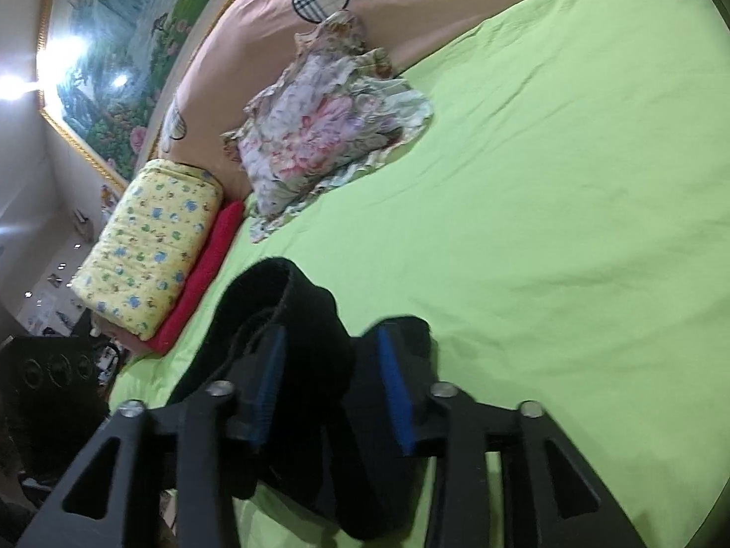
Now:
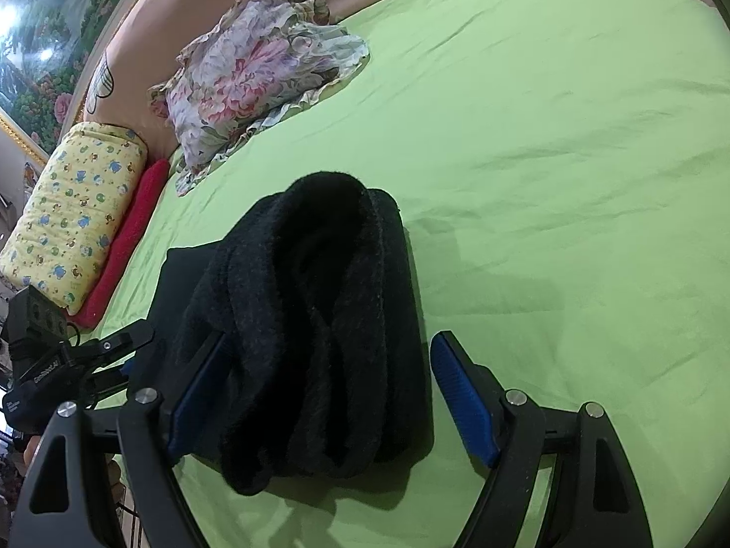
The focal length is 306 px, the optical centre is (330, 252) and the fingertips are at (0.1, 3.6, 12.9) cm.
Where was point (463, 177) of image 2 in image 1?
[501, 299]
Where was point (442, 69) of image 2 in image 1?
[502, 145]
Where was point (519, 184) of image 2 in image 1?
[549, 318]
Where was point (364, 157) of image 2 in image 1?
[419, 246]
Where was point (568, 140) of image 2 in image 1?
[614, 265]
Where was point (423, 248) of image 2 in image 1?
[448, 369]
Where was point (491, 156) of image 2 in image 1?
[533, 276]
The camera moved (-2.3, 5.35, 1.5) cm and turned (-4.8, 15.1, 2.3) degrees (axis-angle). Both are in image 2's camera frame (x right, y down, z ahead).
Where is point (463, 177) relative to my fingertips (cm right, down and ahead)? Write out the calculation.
Same point in image 1: (501, 299)
Lens distortion: too large to triangulate
Depth ≈ 16.4 cm
Right of the camera ≈ 7.9 cm
Down from the camera ≈ -4.4 cm
Offset = (right, down, depth) - fingertips = (7.9, -4.4, 16.4) - (0.1, 3.6, 12.9) = (7.8, -8.0, 3.5) cm
Is that point where the fingertips would close? no
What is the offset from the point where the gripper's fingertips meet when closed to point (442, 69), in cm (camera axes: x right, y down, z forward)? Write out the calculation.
Same point in image 1: (502, 145)
Lens distortion: too large to triangulate
Depth ≈ 24.6 cm
Right of the camera ≈ 11.0 cm
Down from the camera ≈ -17.9 cm
Offset = (right, down, depth) - fingertips = (11.0, -17.9, 24.6) - (0.1, 3.6, 12.9) = (10.9, -21.5, 11.7) cm
Is that point where the fingertips would close? no
